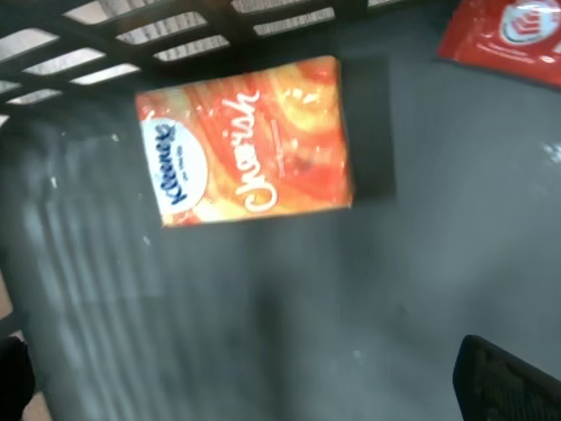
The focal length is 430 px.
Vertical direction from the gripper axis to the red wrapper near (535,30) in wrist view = Up
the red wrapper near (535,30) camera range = 12.6 centimeters
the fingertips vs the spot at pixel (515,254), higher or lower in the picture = Lower
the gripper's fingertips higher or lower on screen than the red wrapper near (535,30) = Lower
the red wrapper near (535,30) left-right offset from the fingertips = Right: 8.8 centimeters
